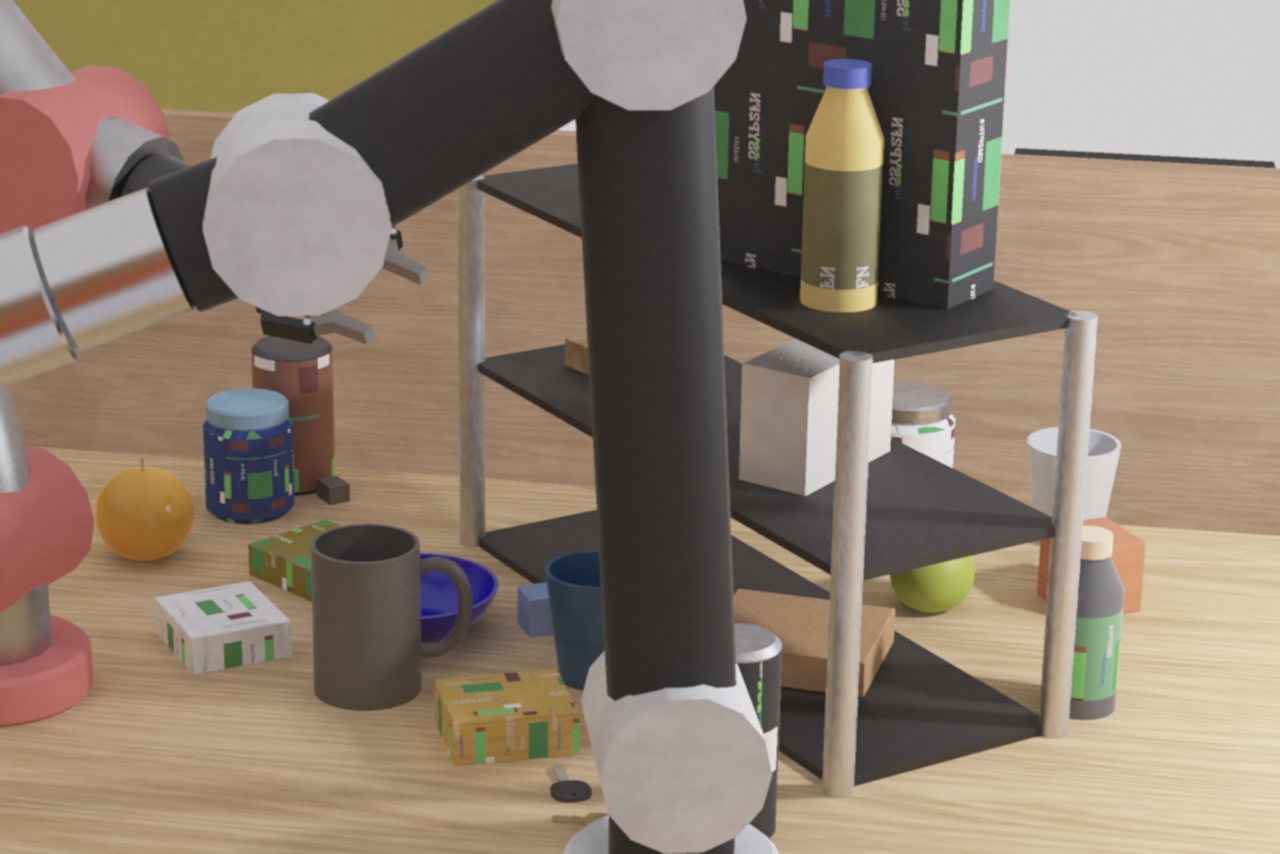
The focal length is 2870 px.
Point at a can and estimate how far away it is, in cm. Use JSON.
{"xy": [305, 399], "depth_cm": 232.6}
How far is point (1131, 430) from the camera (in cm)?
257.9
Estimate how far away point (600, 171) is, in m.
1.535
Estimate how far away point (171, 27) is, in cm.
662.7
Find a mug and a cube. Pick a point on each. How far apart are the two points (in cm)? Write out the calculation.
Mug: pixel (374, 615), depth ≈ 194.3 cm
Cube: pixel (534, 610), depth ≈ 208.2 cm
Gap across the image ≈ 10.3 cm
Depth gap = 208.2 − 194.3 = 13.9 cm
Straight-line distance = √(gap across the image² + depth gap²) = √(10.3² + 13.9²) = 17.3 cm
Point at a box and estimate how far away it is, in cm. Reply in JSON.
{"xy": [506, 717], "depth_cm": 188.4}
